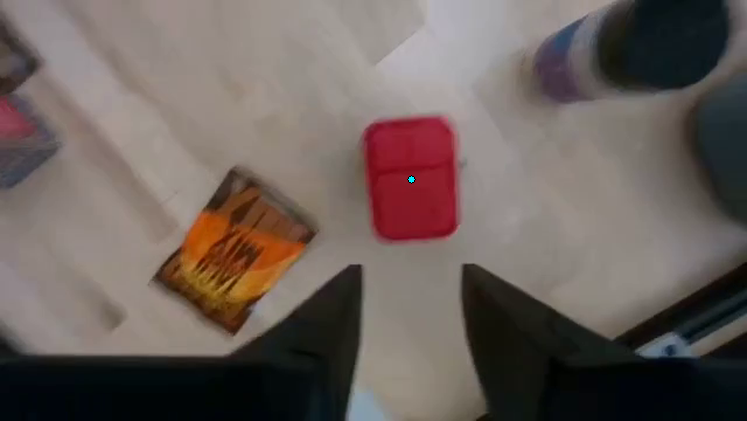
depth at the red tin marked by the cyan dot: 0.196 metres
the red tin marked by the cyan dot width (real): 0.047 metres
